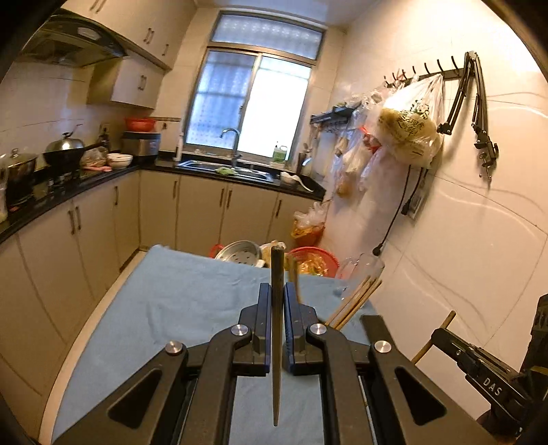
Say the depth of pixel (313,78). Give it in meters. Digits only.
1.626
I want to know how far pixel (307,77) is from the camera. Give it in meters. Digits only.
1.673
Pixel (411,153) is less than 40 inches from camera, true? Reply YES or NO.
YES
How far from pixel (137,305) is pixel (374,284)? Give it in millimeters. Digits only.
476
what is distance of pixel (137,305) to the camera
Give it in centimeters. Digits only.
37.1
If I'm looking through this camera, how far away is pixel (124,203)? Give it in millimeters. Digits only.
1197
